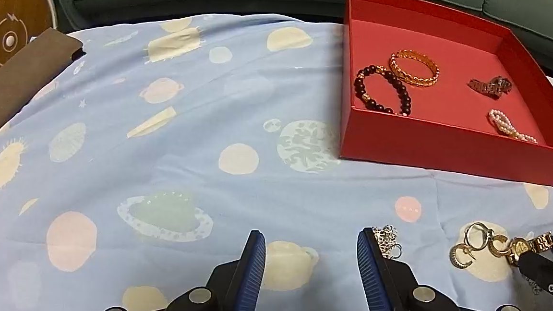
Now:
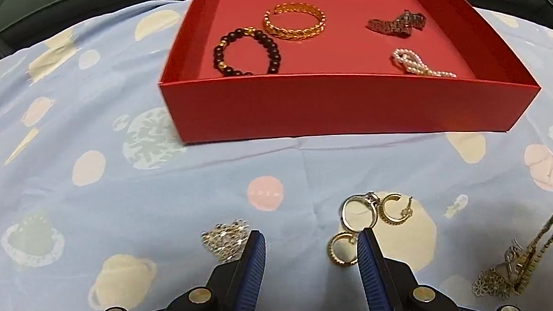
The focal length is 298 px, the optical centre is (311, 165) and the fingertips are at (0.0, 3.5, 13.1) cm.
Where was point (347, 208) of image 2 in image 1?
[471, 231]
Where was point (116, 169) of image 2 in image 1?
[272, 166]
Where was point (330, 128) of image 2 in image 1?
[449, 166]
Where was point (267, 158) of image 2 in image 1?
[410, 181]
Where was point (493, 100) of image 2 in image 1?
out of view
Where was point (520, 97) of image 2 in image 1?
out of view
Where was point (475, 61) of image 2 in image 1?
[546, 127]
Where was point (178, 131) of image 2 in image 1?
[337, 146]
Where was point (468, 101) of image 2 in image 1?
[540, 162]
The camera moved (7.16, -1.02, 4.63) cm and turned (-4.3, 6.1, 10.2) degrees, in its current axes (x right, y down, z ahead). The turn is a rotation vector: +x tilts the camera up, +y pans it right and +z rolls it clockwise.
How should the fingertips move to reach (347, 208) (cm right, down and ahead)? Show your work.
Same point in image 1: (471, 231)
Lens distortion: too large to triangulate
Depth ≈ 15.3 cm
Right of the camera = (x - centre x) × depth / focal length = (347 - 311) × 15.3 / 298 = 1.8 cm
Down from the camera = (y - centre y) × depth / focal length = (208 - 165) × 15.3 / 298 = 2.2 cm
Offset = (right, down, depth) - fingertips = (1.8, 2.2, 15.3) - (0.0, 3.5, 13.1) = (1.8, -1.3, 2.2) cm
Would the fingertips close on that exact spot? no
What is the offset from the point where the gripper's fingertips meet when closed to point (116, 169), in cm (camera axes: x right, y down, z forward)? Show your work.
Same point in image 1: (272, 166)
Lens distortion: too large to triangulate
Depth ≈ 15.7 cm
Right of the camera ≈ -12.1 cm
Down from the camera ≈ 0.2 cm
Offset = (right, down, depth) - fingertips = (-12.1, 0.2, 15.7) - (0.0, 3.5, 13.1) = (-12.1, -3.3, 2.6) cm
Would the fingertips close on that exact spot? no
